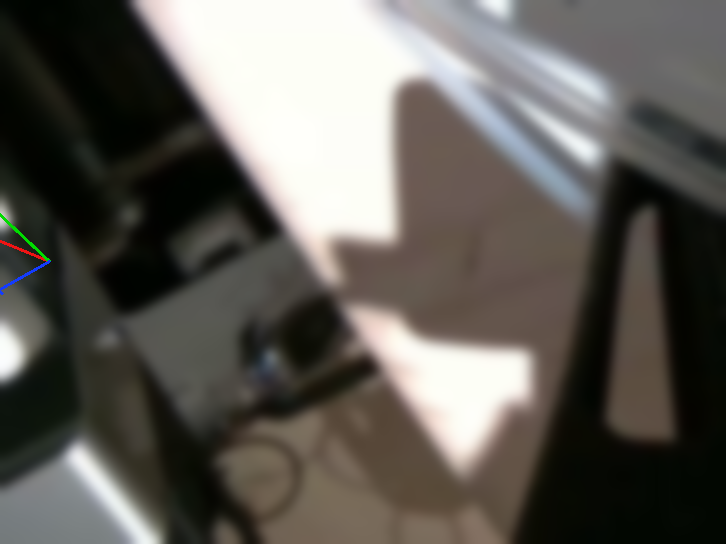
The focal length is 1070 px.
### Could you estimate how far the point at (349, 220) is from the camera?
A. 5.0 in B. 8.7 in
B. 8.7 in

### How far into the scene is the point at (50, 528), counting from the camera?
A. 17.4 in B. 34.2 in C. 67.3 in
A. 17.4 in

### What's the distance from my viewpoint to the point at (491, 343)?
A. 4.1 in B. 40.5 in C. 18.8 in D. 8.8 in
D. 8.8 in

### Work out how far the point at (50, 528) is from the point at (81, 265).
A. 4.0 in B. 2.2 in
A. 4.0 in

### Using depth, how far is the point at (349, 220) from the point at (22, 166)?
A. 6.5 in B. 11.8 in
B. 11.8 in

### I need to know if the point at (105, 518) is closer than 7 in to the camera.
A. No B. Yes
A. No

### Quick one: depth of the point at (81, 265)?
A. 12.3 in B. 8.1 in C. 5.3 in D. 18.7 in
D. 18.7 in

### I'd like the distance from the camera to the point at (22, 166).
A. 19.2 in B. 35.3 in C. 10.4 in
A. 19.2 in

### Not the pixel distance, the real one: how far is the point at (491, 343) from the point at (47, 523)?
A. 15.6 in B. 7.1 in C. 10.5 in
C. 10.5 in

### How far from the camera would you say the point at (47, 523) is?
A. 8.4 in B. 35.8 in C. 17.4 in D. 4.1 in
C. 17.4 in

